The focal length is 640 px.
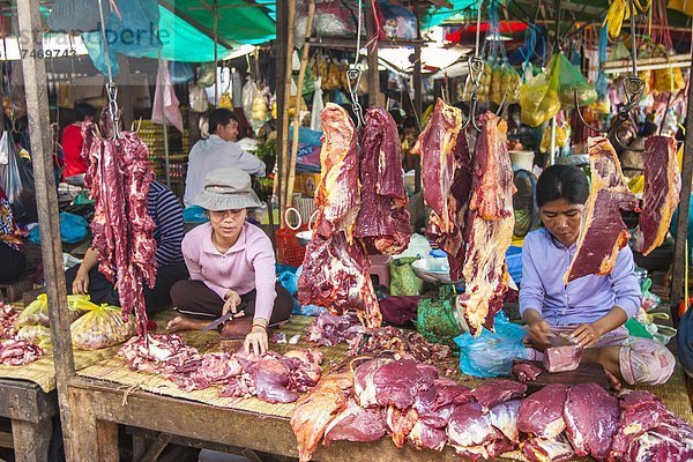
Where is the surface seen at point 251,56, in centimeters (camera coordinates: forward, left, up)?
(1029, 154, 282)

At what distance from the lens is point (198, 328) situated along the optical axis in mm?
4184

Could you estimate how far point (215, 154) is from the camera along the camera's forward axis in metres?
7.12

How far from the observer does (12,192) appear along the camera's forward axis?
6.42m

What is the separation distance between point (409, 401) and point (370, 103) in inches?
77.1

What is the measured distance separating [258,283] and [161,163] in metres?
7.12

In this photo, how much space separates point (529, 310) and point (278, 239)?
2.93 m

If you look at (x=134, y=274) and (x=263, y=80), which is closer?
(x=134, y=274)

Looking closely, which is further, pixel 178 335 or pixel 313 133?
pixel 313 133

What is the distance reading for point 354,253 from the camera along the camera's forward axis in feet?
9.73

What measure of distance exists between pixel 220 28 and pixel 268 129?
5.75 ft

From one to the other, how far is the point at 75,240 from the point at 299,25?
3.12m

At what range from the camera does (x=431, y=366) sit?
9.87 feet

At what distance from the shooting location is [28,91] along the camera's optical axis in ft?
9.87

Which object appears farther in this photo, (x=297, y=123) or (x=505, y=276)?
(x=297, y=123)

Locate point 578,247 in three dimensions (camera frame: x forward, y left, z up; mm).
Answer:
(2664, -968, -70)

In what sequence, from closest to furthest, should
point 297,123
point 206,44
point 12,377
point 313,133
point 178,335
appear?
point 12,377 < point 178,335 < point 297,123 < point 313,133 < point 206,44

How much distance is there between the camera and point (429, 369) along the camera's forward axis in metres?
2.97

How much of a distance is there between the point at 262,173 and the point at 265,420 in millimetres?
5057

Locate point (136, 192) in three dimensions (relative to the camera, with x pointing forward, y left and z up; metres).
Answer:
(3.37, 1.11, 0.20)

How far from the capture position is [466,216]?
285 cm

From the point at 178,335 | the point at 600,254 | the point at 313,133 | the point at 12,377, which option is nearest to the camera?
the point at 600,254

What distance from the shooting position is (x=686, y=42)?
37.2ft
